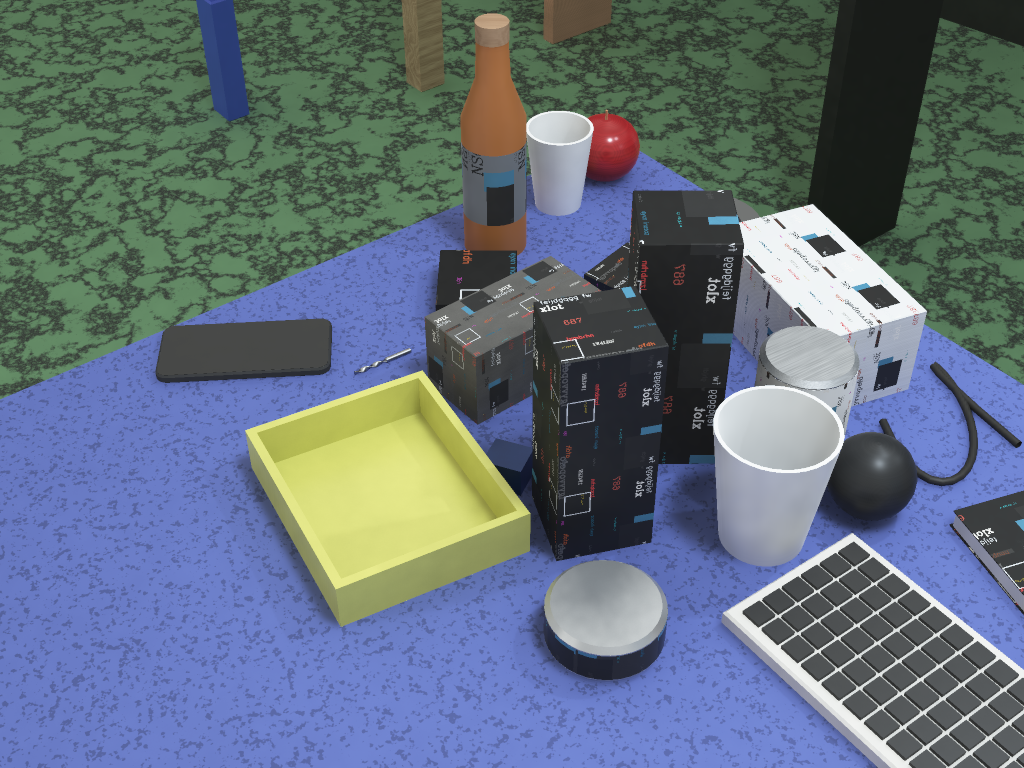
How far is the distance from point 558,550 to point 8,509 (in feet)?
1.401

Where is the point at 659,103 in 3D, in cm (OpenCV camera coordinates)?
(34.3, -65.3, 318.5)

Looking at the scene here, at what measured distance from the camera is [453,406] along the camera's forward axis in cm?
114.6

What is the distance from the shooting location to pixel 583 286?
1.150 m

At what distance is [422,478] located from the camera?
3.534 feet

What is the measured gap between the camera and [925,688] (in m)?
0.905

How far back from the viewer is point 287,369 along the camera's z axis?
1.172m

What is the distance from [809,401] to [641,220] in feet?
0.586

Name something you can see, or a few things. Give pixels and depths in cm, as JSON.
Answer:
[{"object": "cup", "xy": [768, 497], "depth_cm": 94.9}, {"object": "can", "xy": [605, 620], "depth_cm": 92.7}]

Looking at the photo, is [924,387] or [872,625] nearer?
[872,625]

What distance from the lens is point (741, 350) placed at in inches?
47.27

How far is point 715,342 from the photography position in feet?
3.316

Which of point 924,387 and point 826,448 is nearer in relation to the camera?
point 826,448

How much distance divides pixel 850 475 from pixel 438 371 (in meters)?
0.348

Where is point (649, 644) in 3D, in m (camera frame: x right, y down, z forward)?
(0.092, 0.175, 0.917)

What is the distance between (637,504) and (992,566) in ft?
0.865

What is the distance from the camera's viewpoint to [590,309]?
0.933 m

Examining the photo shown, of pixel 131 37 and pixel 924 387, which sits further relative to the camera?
pixel 131 37
